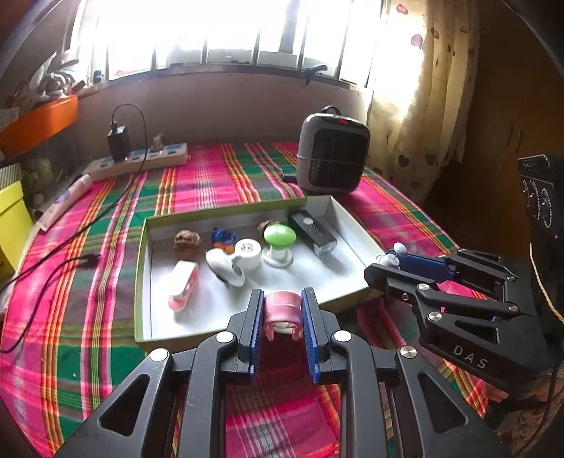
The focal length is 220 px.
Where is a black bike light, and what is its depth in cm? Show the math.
Location: (312, 236)
Endpoints: (302, 240), (320, 223)
Size in pixels = sqrt((320 - 302)^2 + (240 - 223)^2) = 25 px
True size: about 3.0 cm
Depth = focal length * true size / size in pixels = 220 * 3.0 / 25 = 26.4 cm
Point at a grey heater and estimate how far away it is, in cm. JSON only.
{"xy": [331, 151], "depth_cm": 31.0}
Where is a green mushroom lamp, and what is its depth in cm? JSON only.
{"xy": [279, 242], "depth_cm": 21.3}
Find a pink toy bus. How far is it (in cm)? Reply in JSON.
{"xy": [183, 285], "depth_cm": 16.6}
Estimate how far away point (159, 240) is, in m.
0.227
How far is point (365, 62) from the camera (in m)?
0.536
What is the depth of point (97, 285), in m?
0.168
